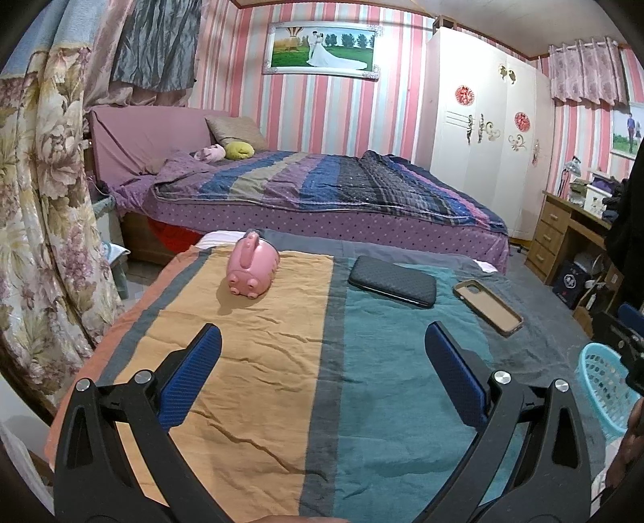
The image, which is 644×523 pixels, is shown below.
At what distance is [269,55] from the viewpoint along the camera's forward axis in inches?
84.13

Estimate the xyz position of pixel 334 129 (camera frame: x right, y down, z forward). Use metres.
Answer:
(0.141, -1.414, 2.521)

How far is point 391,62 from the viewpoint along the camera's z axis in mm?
2065

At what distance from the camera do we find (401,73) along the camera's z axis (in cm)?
211.8

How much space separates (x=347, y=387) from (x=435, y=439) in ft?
0.366

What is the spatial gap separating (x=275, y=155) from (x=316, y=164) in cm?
69.1

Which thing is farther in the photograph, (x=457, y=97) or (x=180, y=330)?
(x=457, y=97)

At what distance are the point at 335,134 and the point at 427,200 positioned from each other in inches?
76.46

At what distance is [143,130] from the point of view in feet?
4.008

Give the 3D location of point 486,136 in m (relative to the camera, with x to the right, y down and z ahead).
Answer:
(1.587, -1.156, 1.802)

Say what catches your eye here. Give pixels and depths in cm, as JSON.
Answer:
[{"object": "striped cloth", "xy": [257, 386], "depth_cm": 22.4}]

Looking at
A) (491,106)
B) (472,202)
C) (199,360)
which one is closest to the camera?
(199,360)

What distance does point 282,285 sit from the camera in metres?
0.392

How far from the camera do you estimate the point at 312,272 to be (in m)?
0.421

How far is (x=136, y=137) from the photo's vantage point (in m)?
1.165

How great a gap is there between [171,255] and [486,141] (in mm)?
2702

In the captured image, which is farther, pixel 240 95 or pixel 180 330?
pixel 240 95

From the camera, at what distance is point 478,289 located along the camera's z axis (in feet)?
1.366
